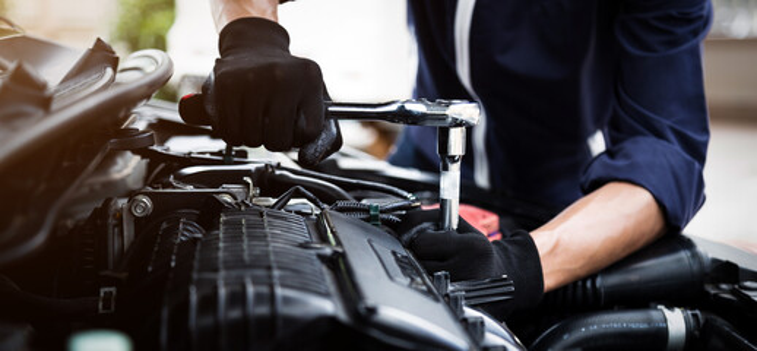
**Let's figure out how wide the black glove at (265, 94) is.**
~105 mm.

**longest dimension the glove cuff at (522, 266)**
~82 mm.

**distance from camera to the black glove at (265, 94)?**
~974 mm.

